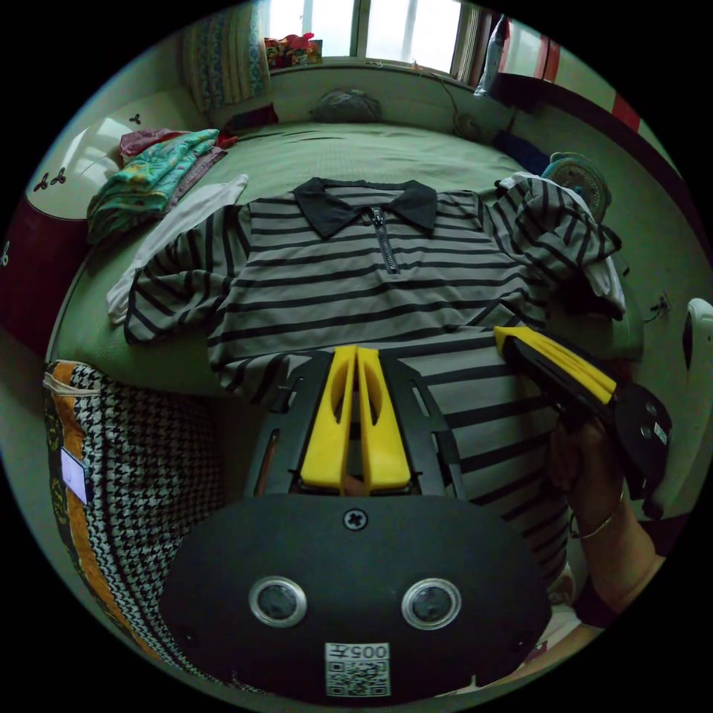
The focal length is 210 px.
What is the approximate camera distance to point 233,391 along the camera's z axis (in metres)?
0.303

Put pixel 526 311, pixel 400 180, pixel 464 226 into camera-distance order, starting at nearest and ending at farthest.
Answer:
pixel 526 311, pixel 464 226, pixel 400 180

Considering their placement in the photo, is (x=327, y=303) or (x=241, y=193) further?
(x=241, y=193)

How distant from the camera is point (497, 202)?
1.296ft

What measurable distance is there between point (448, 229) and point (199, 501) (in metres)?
1.100

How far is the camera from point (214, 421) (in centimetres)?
70.8

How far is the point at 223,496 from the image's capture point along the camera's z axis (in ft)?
2.108

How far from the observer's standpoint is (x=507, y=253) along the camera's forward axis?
34.3 centimetres

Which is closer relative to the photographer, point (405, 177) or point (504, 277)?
point (504, 277)

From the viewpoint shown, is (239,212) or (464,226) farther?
(464,226)

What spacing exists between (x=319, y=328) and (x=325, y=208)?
0.278 meters

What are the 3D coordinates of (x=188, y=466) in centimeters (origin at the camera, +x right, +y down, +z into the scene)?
(-55.8, 33.5, 49.0)

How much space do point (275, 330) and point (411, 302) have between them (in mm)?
212

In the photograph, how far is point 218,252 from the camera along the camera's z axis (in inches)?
12.36

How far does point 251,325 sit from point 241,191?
0.441 meters

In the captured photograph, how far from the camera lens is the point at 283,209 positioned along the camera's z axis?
1.149ft

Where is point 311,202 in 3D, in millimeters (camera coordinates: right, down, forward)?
(-103, -343, 362)

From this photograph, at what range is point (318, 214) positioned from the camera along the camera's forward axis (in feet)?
1.181

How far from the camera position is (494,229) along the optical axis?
14.90 inches

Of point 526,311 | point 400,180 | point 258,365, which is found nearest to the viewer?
point 258,365

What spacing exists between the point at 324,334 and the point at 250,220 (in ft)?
0.964

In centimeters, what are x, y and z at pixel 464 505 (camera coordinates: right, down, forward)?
(3.1, 4.2, 4.9)

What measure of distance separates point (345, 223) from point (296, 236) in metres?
0.099
